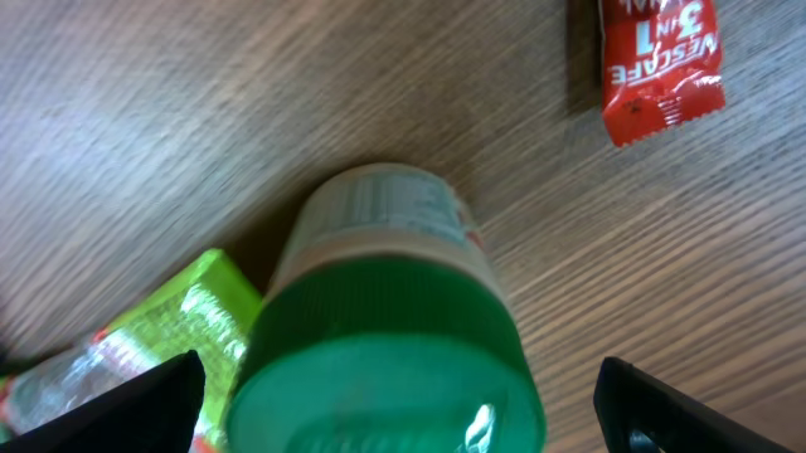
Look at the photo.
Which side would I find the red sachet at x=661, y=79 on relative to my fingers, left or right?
right

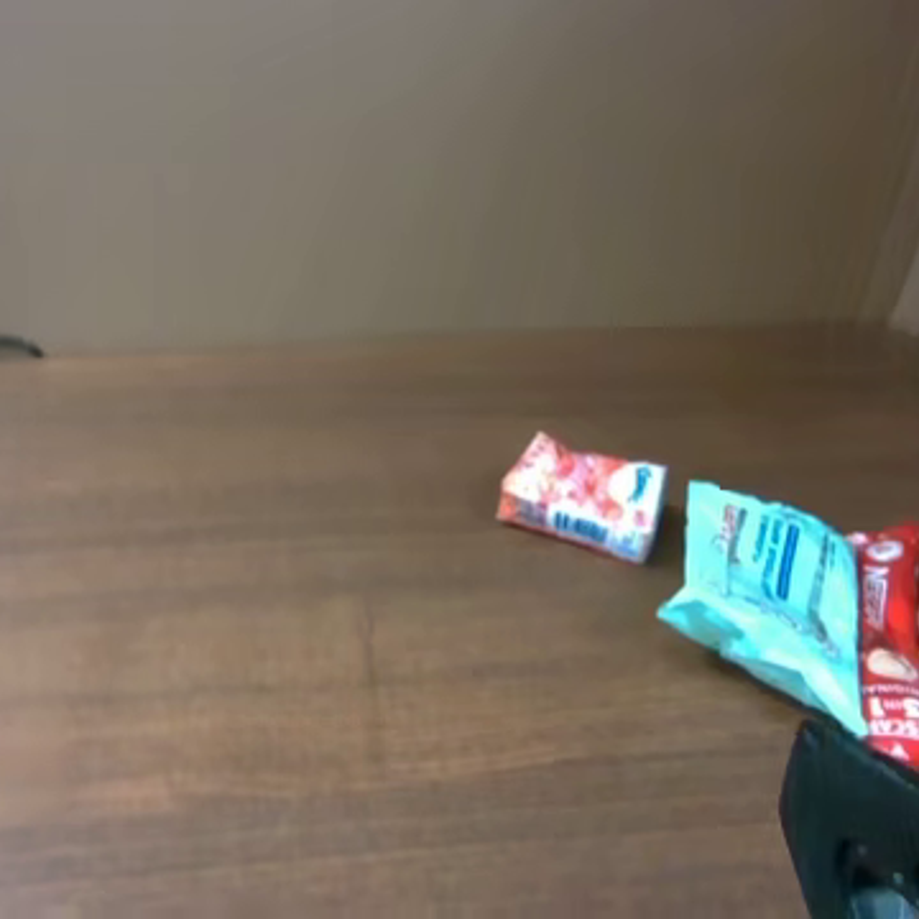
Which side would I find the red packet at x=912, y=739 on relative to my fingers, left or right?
right

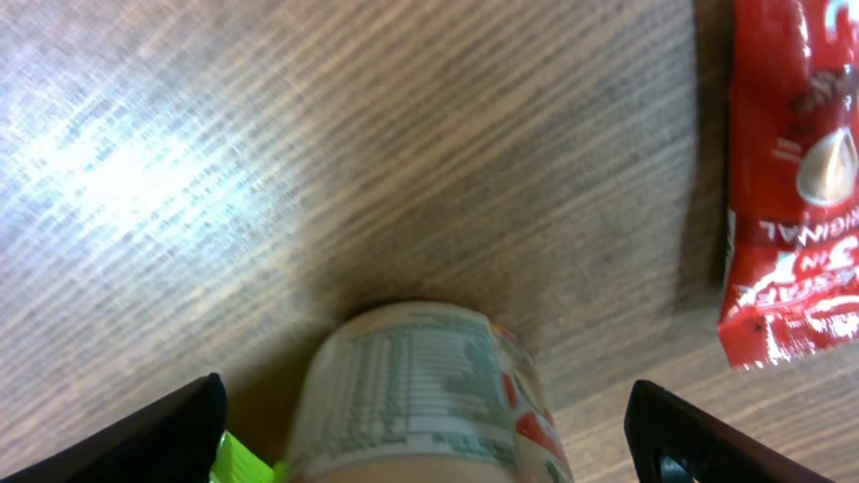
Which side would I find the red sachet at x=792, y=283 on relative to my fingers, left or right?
right

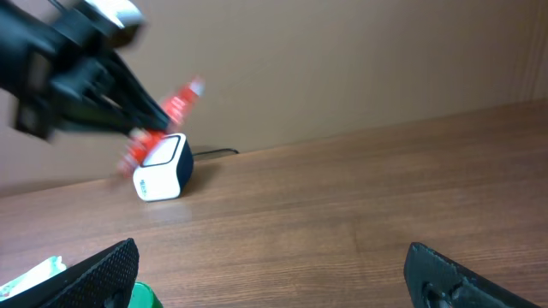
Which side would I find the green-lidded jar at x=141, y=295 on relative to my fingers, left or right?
left

